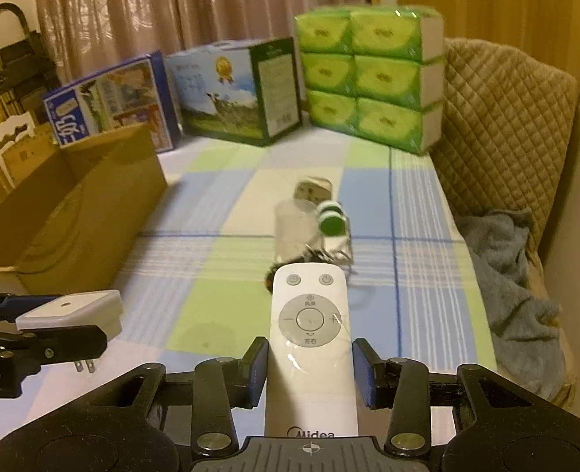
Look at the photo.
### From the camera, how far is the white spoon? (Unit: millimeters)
I can't tell, because I don't see any white spoon.

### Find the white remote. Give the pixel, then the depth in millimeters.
(308, 340), 142 millimetres

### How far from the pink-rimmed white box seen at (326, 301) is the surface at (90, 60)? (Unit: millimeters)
I can't find the pink-rimmed white box in this picture.

